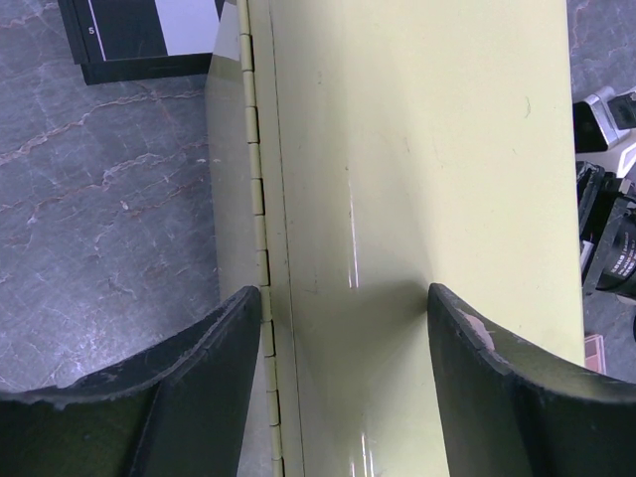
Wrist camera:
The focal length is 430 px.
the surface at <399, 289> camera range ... 0.141m
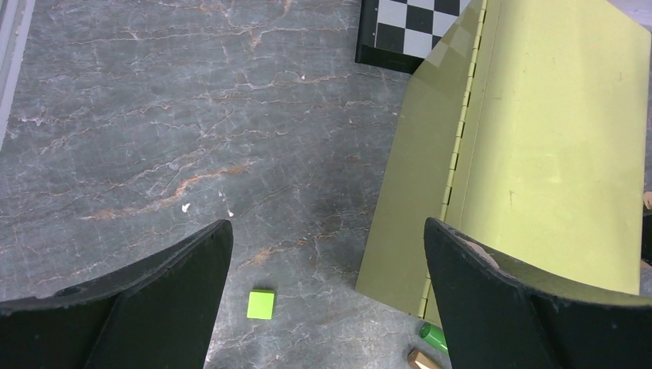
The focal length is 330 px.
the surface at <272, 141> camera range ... 0.387m
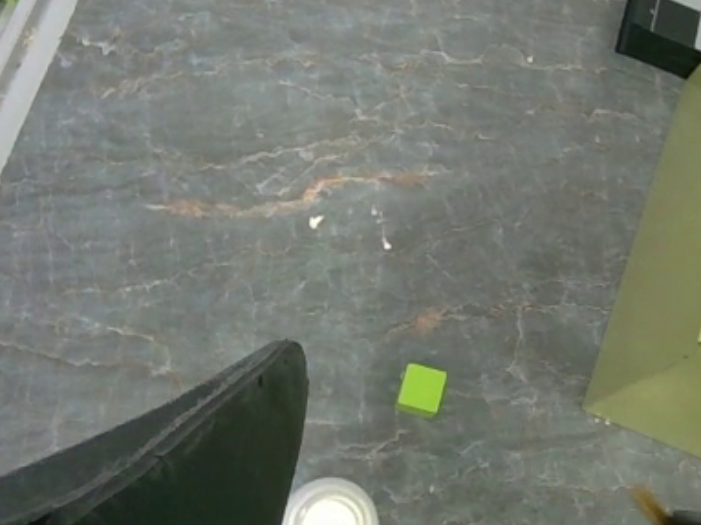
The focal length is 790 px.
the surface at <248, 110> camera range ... 0.552m
